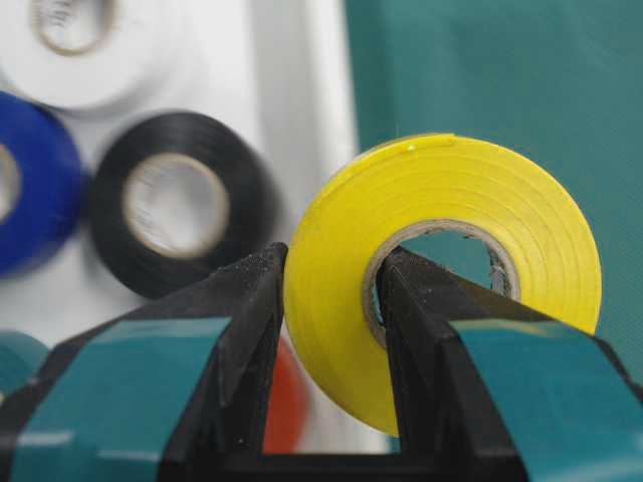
The camera depth at the tape at pixel 452,206 is one hundred twenty-seven millimetres.
Of the two, the spot at 470,404 and the spot at 53,21, the one nearest the camera is the spot at 470,404.
Of the spot at 274,224 and the spot at 190,405, the camera is farther from the spot at 274,224.
The distance from the camera to the spot at 509,467 is sixty-four millimetres.
The spot at 127,57 is more remote from the camera than the spot at 573,346 by one hundred sixty-three millimetres.
The spot at 470,404 lies at a distance from the tape at pixel 452,206 of about sixty-one millimetres.
Measured in 3D, the distance from the spot at 509,467 to the spot at 53,21 is two hundred forty-nine millimetres.
